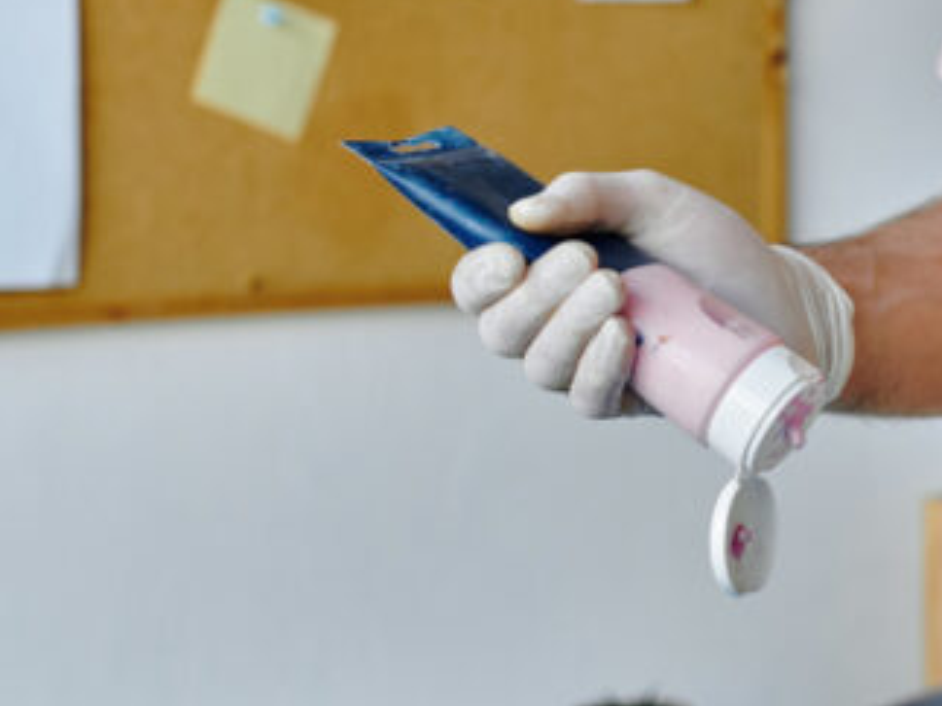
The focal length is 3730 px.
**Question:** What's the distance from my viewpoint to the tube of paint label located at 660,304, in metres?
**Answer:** 1.47

